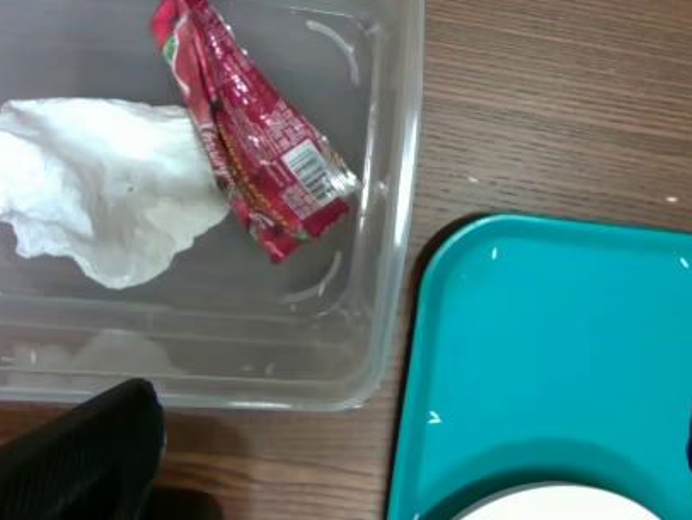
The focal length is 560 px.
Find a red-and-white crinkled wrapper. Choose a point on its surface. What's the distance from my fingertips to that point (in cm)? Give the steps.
Where the fingertips would meet: pixel (422, 410), depth ≈ 9.5 cm
Red-and-white crinkled wrapper: pixel (287, 181), depth ≈ 27.9 cm
Forward = object depth − fingertip depth = 27.9 − 9.5 = 18.4 cm
Right of the fingertips ≈ -7.0 cm
Down from the fingertips ≈ -5.0 cm
Total distance = √(forward² + right² + down²) = √(18.4² + (-7.0)² + (-5.0)²) = 20.3 cm
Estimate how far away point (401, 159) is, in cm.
20.0
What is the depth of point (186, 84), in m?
0.263
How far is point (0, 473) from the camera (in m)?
0.062
